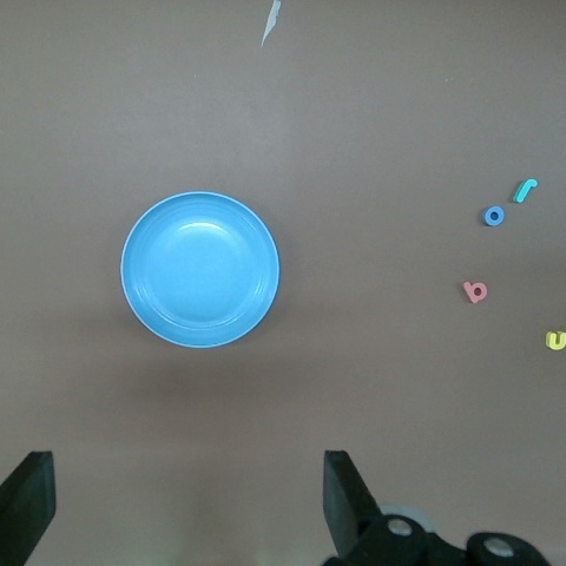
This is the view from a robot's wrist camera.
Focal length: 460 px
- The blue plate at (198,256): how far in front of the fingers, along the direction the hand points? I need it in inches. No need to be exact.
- Still 17 in.
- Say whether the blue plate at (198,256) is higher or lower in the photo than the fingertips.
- The blue plate at (198,256) is higher in the photo.
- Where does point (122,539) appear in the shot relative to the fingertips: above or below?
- In the shot, point (122,539) is below the fingertips.
